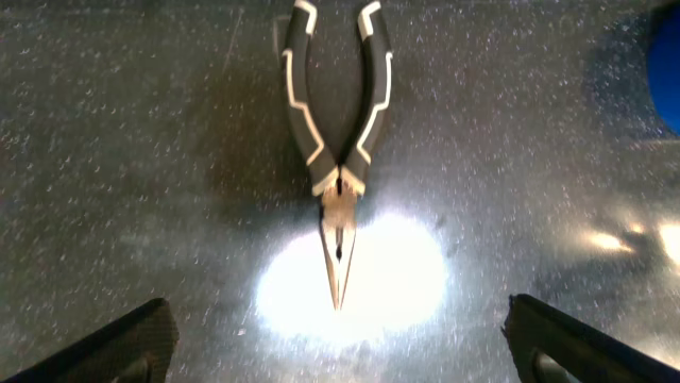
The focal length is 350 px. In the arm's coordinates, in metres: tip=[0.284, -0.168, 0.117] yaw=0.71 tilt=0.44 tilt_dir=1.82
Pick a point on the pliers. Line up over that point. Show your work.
Pliers: pixel (338, 184)
Where the gripper would land: (308, 240)
Error right in the image ≈ 0.014 m
Error up in the image ≈ 0.033 m
Image right, in the arm's axes = (cos(yaw), sin(yaw)) = (cos(0.71), sin(0.71)) = (0.758, 0.652)
Image up, in the arm's axes = (-sin(yaw), cos(yaw)) = (-0.652, 0.758)
Move = error right * image right + error up * image up = 0.014 * (0.758, 0.652) + 0.033 * (-0.652, 0.758) = (-0.011, 0.034) m
Target = tip + move = (0.284, -0.168) + (-0.011, 0.034) = (0.273, -0.134) m
Length of the move = sqrt((-0.011)^2 + 0.034^2) = 0.036 m
Lined up before the move (within 0.02 m)? 0.036 >= 0.02, so no
